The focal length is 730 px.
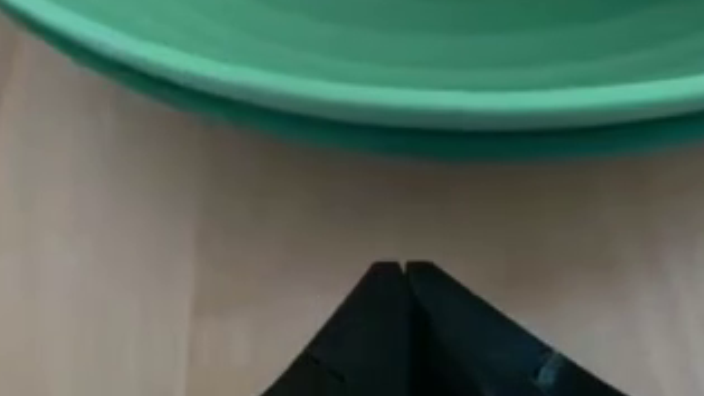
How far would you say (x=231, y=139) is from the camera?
0.141 metres

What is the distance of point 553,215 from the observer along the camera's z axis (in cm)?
12.8

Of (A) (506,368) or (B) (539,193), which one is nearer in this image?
(A) (506,368)

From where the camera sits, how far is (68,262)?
13.4 centimetres

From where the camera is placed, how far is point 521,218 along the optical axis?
12.9 cm

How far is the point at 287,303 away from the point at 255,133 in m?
0.035

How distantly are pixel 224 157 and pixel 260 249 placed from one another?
0.81 inches

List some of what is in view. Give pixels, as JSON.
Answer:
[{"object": "light green plate", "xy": [280, 5]}]

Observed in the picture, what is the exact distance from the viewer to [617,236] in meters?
0.126

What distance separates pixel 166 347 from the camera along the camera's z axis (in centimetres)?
12.6

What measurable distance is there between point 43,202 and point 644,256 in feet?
0.366

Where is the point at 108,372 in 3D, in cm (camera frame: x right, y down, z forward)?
(-4.2, 3.0, 12.5)

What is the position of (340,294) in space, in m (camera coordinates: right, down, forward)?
(-0.002, 0.017, 0.127)

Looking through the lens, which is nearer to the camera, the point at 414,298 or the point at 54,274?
the point at 414,298

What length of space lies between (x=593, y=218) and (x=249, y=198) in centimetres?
6.2

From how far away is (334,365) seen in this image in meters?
0.072

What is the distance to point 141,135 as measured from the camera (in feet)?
0.472
